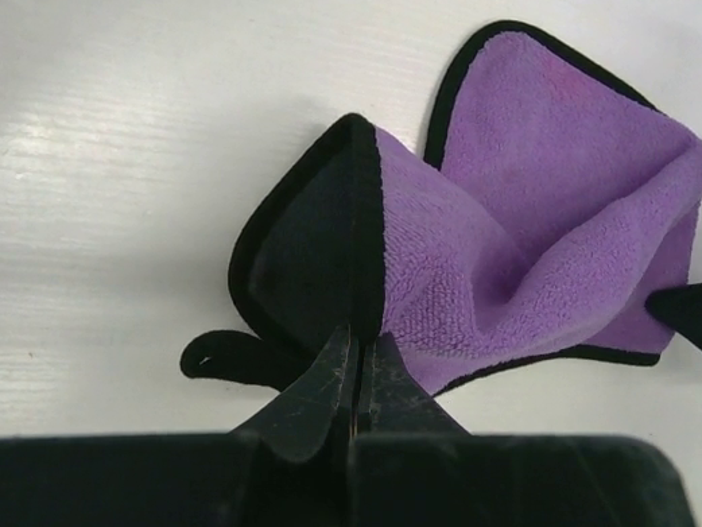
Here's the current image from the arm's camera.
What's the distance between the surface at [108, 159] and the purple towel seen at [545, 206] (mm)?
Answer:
Roughly 198 millimetres.
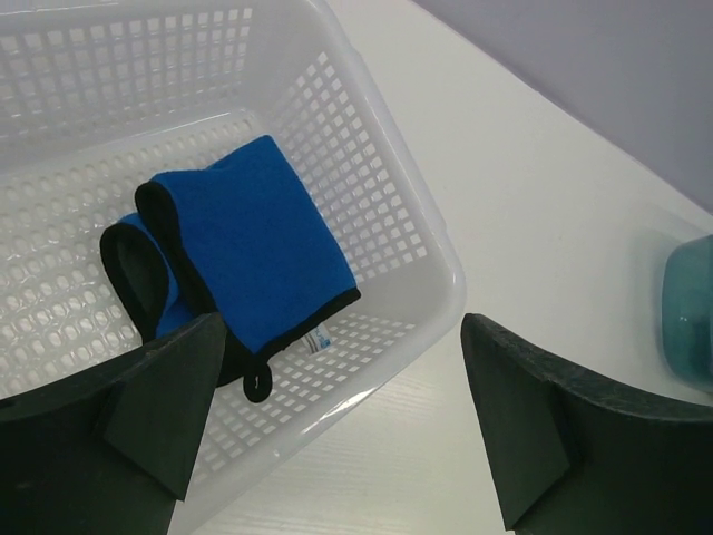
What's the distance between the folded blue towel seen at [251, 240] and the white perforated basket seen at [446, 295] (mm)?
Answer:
Roughly 143 millimetres.
